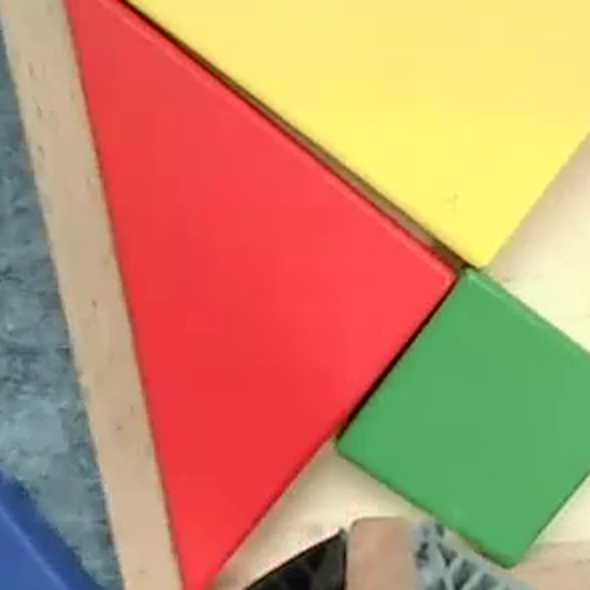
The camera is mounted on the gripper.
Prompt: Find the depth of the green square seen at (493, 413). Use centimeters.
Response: 14.1 cm

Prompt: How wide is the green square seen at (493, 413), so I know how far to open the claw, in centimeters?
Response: 3.6 cm

